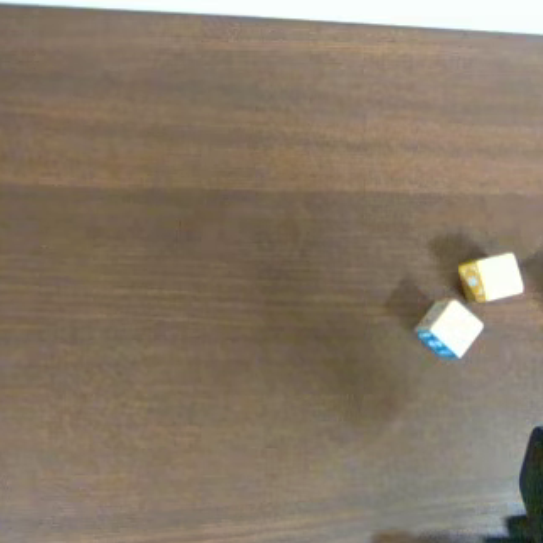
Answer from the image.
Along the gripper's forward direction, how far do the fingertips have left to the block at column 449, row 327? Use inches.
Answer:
10.5 in
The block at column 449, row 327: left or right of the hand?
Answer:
right
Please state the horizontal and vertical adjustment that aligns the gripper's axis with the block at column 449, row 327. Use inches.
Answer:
right: 5.5 in, then down: 5.6 in
